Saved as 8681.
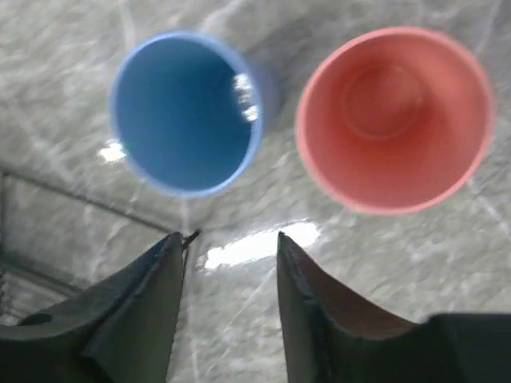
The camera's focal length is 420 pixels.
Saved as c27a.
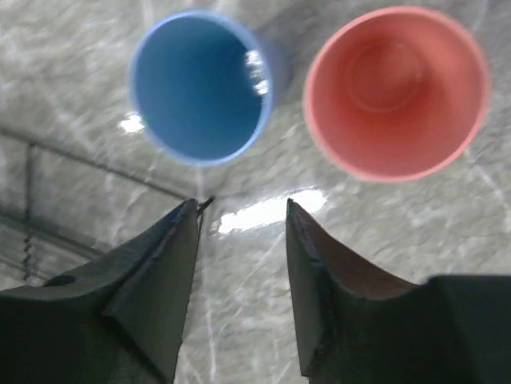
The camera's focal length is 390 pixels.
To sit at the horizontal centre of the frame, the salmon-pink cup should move left.
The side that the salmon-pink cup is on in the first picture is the right.
